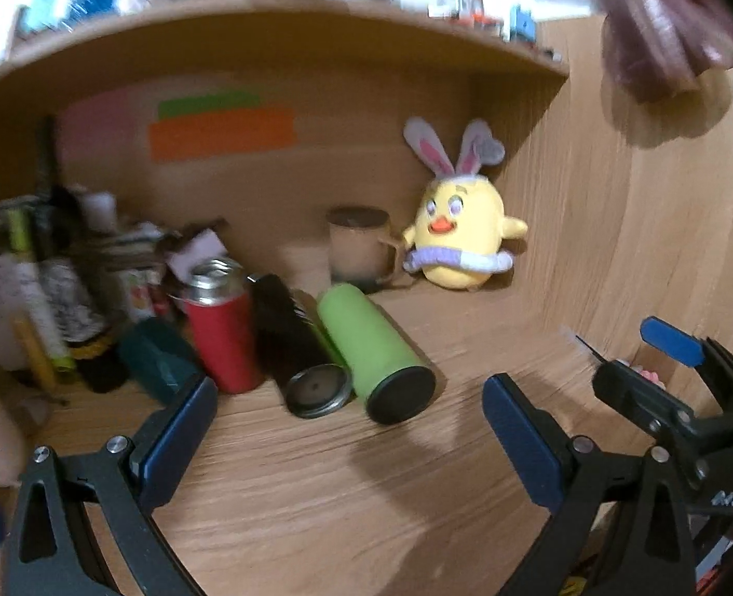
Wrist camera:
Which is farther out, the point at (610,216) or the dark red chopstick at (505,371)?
No dark red chopstick visible
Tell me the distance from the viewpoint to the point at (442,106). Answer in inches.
18 inches
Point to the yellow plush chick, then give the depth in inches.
(462,233), 17 inches
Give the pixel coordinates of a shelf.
(299,34)
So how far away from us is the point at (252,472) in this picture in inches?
9 inches
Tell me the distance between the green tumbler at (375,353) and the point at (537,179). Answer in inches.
14 inches
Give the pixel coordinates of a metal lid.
(316,390)
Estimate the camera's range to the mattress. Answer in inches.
Mattress not visible
